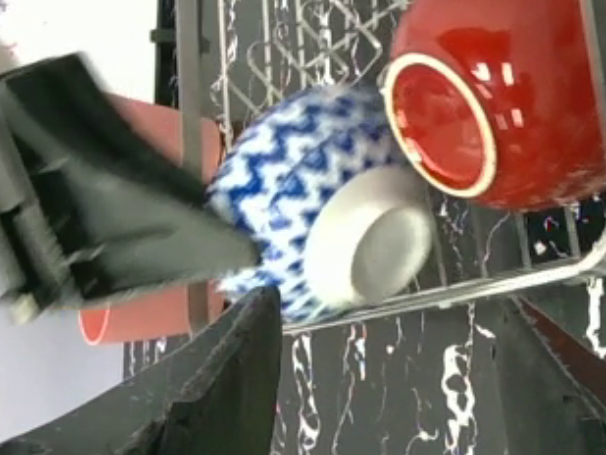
The photo places the point at (540, 6) at a depth of 24.9 cm.
The point at (391, 424) has a depth from the camera of 47.8 cm.
Comparing the point at (112, 377) and the point at (112, 397), the more distant object is the point at (112, 377).
Of the point at (563, 410) and the point at (555, 210), the more remote from the camera is the point at (555, 210).
